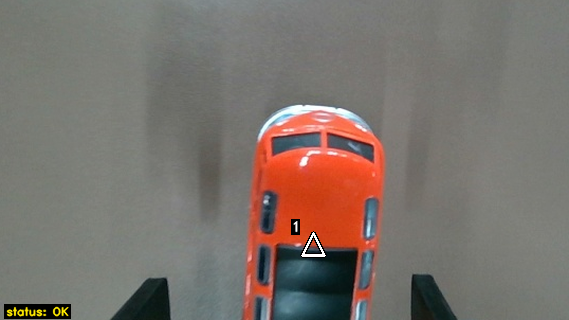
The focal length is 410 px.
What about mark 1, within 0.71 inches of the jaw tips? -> No
